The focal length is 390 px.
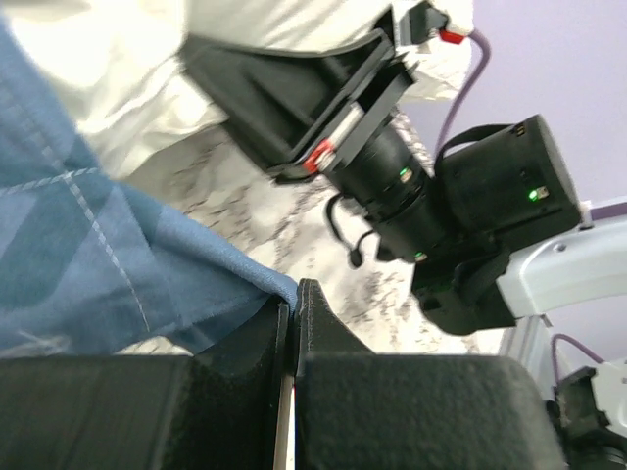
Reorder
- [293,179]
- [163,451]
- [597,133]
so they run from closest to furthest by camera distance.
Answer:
[163,451] → [293,179] → [597,133]

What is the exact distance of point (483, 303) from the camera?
0.276 m

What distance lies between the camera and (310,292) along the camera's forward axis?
0.407 feet

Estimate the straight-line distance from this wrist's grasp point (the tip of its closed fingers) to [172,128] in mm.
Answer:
102

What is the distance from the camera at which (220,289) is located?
133mm

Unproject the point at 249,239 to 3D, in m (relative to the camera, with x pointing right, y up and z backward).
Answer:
(-0.058, 0.001, -0.328)

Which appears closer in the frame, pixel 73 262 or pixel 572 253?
pixel 73 262

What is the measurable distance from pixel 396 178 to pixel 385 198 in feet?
0.047

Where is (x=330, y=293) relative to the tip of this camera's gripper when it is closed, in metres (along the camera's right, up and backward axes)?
(0.020, -0.032, -0.220)

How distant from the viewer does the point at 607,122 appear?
0.536m

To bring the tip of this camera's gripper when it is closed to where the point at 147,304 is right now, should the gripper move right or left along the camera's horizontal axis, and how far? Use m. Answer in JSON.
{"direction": "left", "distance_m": 0.052}

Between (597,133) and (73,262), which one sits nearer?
(73,262)

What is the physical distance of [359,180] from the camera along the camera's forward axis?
0.784 ft

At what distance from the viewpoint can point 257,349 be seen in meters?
0.080

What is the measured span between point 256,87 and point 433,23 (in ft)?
0.452

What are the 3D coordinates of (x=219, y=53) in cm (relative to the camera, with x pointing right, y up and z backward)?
(-4.8, 9.3, -19.0)

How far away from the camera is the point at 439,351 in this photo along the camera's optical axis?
455mm

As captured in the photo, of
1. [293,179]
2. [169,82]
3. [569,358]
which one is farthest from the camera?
[569,358]

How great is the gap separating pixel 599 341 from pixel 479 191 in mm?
602

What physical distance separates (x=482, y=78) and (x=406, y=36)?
42.3cm

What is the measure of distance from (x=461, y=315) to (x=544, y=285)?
0.058m

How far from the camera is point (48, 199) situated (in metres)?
0.129

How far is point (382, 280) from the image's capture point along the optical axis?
17.03 inches

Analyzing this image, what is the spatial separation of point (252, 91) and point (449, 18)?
0.155 meters

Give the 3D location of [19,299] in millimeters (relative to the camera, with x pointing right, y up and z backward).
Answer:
(-100, -20, -127)

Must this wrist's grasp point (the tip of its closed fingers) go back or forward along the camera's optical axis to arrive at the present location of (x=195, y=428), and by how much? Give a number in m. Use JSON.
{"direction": "back", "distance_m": 0.114}

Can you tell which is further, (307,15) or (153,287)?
(307,15)
